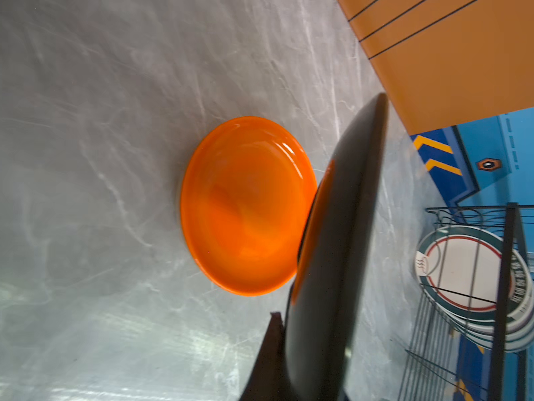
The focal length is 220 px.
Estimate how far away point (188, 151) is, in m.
0.20
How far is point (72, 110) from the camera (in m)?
0.15
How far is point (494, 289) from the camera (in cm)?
42.9
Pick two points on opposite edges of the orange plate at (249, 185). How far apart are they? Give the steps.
Actual size ~ 14.2 cm
Opposite edges: (224, 288), (265, 119)
Size in pixels = sqrt((265 - 224)**2 + (288 - 119)**2) = 174 px
